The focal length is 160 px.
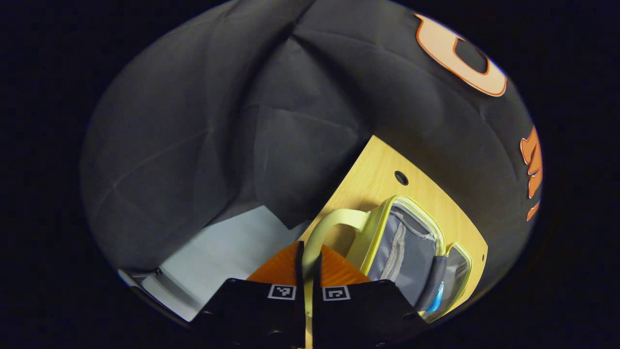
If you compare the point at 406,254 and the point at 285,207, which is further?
the point at 285,207

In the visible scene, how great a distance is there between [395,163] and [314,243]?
1.475ft

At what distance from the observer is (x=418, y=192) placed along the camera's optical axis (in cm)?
39.7

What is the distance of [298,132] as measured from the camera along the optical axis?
0.547 metres

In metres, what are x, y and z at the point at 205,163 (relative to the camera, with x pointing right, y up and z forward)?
(-0.342, 0.051, 0.423)

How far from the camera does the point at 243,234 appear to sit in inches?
27.14

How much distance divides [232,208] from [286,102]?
0.627 metres

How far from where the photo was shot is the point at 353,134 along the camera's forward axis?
1.787 feet

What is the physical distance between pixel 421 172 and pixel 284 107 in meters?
0.565

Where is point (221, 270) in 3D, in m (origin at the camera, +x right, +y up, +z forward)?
(-0.429, -0.516, 0.532)

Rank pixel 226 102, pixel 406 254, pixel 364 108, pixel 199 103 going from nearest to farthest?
1. pixel 406 254
2. pixel 199 103
3. pixel 226 102
4. pixel 364 108

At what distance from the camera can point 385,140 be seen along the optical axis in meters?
0.500

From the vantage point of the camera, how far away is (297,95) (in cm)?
45.0

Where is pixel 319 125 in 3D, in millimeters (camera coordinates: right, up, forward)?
(35, 213, 531)

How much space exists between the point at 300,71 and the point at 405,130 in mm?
402

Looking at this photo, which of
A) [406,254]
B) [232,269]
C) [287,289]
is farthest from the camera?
[232,269]

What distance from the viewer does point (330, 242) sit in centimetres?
19.5

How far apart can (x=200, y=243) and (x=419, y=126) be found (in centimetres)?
109.3

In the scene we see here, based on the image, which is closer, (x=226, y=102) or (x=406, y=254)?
(x=406, y=254)

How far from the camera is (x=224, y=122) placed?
0.389 metres

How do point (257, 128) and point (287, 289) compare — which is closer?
point (287, 289)

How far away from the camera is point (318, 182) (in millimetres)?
675

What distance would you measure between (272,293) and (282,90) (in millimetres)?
544
